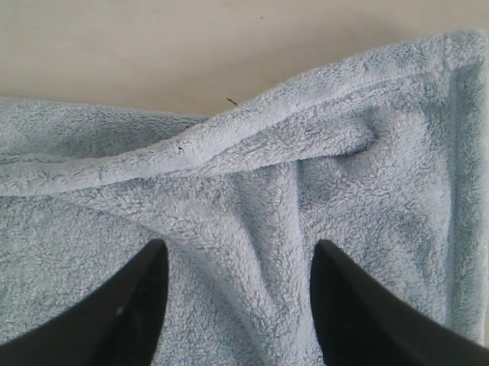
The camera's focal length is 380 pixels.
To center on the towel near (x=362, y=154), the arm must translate right.
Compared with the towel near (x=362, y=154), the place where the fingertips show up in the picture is lower.
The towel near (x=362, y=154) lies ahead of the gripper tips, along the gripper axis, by 0.110 meters.
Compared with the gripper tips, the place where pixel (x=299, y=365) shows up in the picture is lower.
